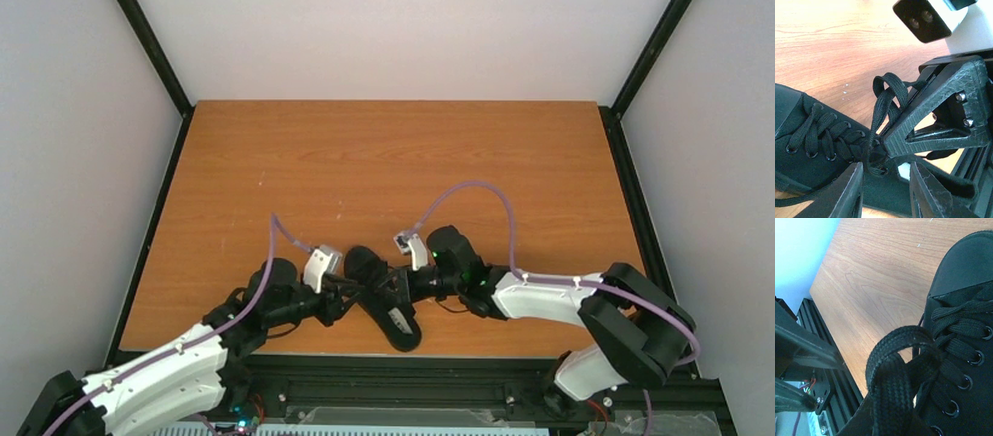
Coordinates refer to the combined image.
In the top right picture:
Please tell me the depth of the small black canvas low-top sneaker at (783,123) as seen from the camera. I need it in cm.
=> 15.6 cm.
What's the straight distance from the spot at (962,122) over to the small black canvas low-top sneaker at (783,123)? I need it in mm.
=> 149 mm.
